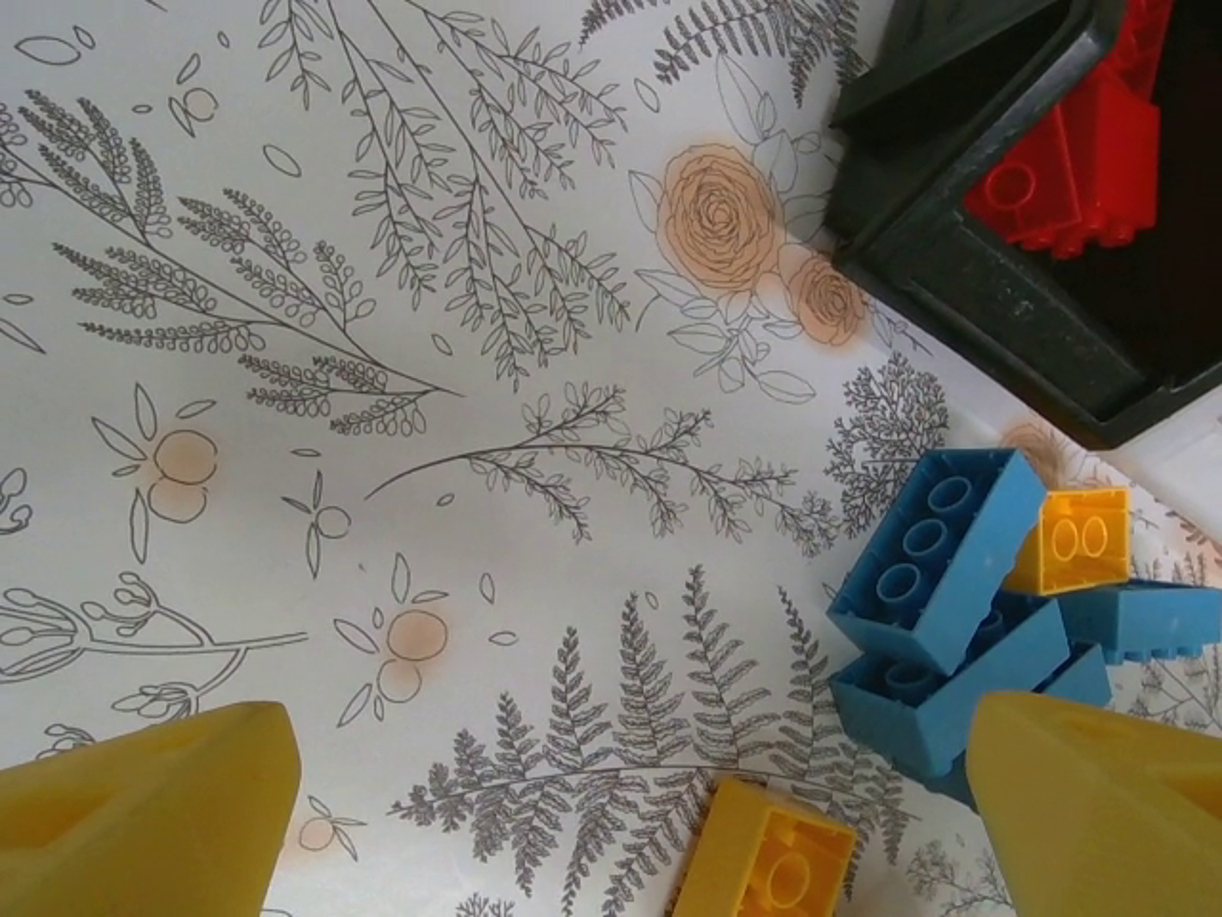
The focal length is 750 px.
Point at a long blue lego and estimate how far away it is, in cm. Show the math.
Pixel: (1142, 619)
Edge pixels: (1139, 580), (1147, 660)
Size in pixels = sqrt((1147 - 1139)^2 + (660 - 580)^2) = 80 px
Real size ≈ 2.5 cm
Depth = focal length * real size / size in pixels = 750 * 2.5 / 80 = 23.4 cm
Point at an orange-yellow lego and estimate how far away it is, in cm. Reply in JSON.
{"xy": [770, 858], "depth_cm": 17.8}
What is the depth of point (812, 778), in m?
0.21
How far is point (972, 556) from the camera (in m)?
0.20
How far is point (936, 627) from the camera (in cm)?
18.9
